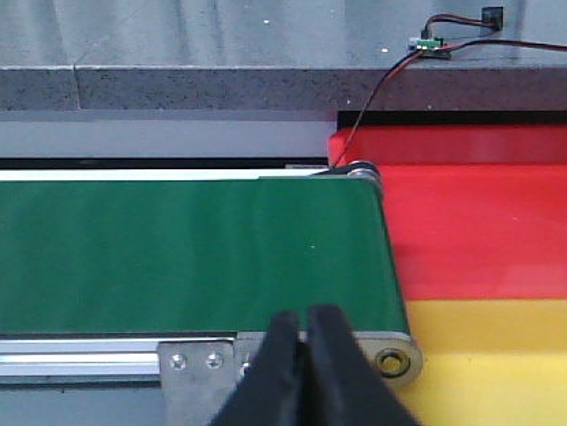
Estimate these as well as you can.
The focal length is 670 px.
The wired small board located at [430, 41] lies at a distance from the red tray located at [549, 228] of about 196 mm.
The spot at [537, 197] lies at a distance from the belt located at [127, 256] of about 342 mm.
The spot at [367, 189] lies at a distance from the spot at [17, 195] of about 214 mm.
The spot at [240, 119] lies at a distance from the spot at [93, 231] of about 241 mm.
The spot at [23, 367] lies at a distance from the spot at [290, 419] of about 251 mm.
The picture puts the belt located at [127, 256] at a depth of 354 mm.
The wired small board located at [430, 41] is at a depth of 583 mm.
